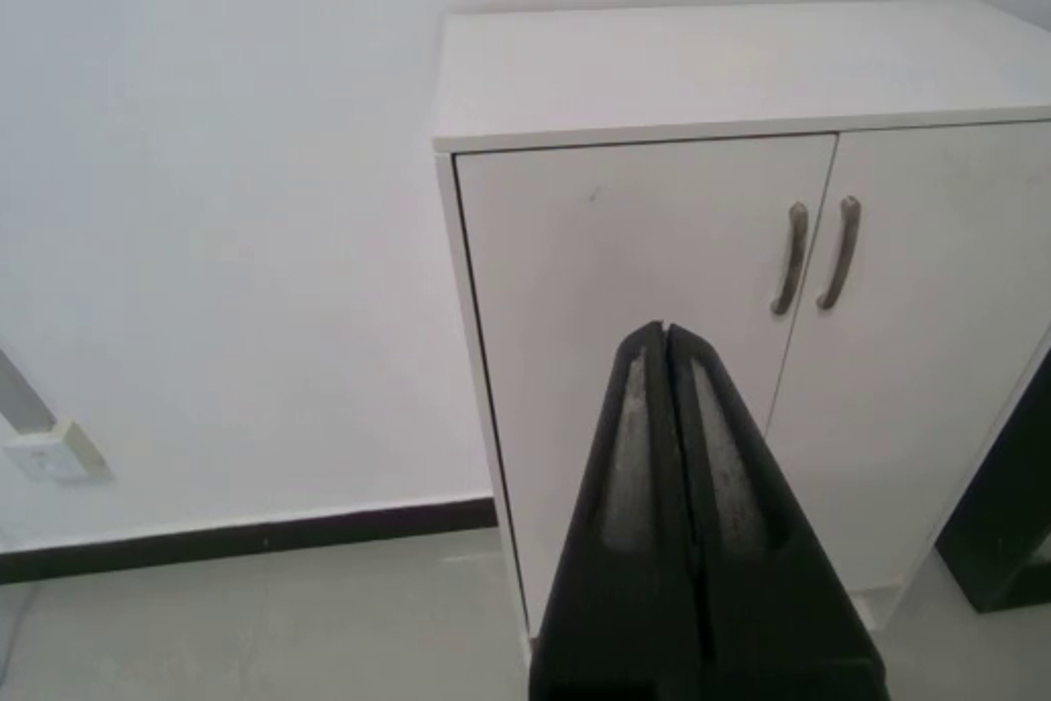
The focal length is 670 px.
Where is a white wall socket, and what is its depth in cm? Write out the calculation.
Location: (53, 455)
Edge pixels: (23, 469), (90, 444)
Size in pixels = √((90 − 23)² + (469 − 444)²) = 72 px
Physical size ≈ 8.0 cm
Distance = focal length × physical size ÷ size in pixels = 670 × 8.0 ÷ 72 = 74.4 cm
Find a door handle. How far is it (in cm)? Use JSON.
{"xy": [797, 253], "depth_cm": 43.7}
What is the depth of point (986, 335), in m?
0.531
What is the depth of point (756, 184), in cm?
40.1
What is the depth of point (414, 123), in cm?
59.5
